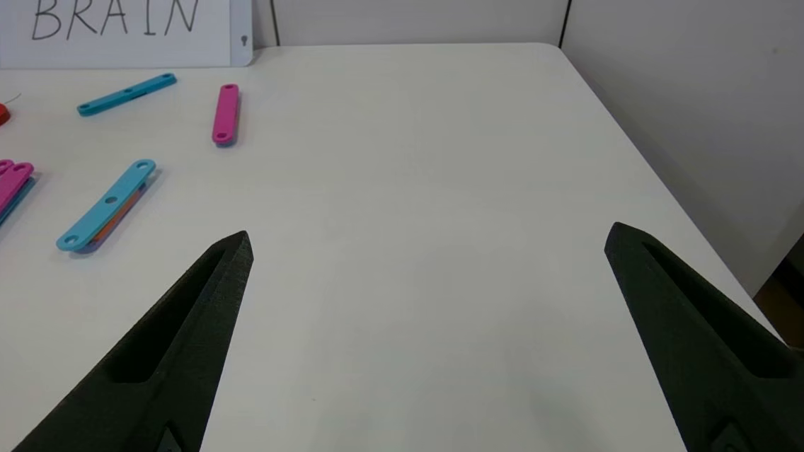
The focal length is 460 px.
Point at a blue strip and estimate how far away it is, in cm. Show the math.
Location: (165, 80)
Opposite edges: (79, 112), (175, 77)
Size in pixels = √((175 - 79)² + (112 - 77)²) = 102 px
Actual size ≈ 11.9 cm
Depth = focal length × actual size / size in pixels = 460 × 11.9 / 102 = 53.7 cm
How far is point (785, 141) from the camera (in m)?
0.376
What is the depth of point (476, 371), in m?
0.261
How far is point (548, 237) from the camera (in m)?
0.343
